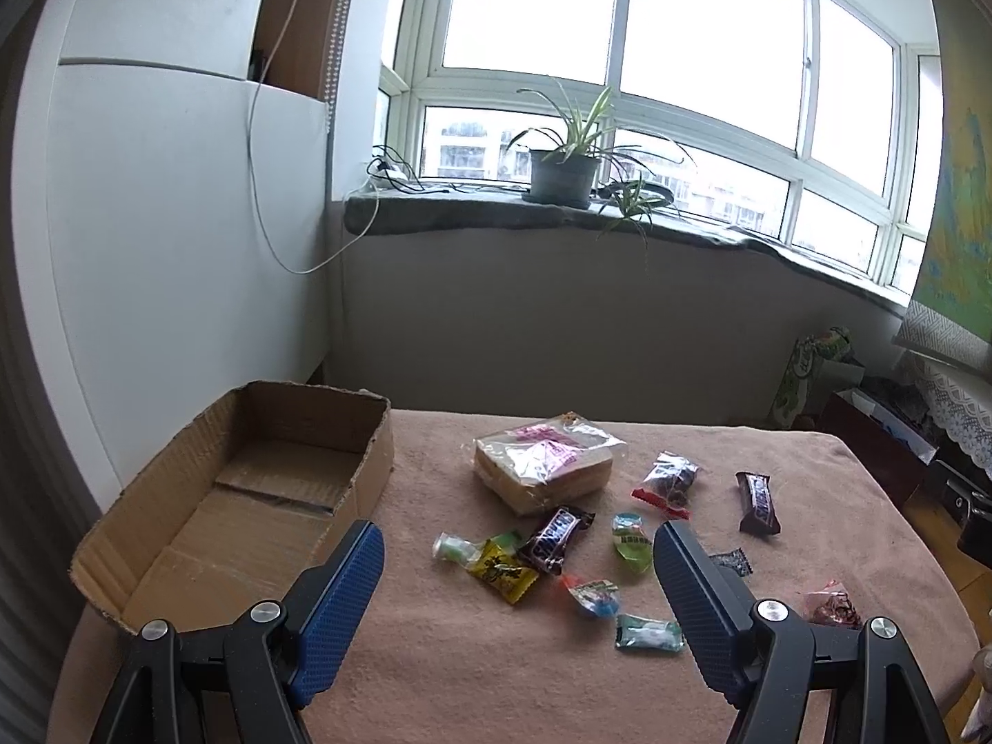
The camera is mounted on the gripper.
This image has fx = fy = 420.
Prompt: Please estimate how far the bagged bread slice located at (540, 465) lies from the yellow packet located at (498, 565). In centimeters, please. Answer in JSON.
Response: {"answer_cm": 8.8}

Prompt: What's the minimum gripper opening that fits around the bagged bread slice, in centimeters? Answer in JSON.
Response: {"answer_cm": 12.3}

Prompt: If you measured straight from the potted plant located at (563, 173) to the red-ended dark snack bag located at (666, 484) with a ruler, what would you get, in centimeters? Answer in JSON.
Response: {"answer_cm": 66.4}

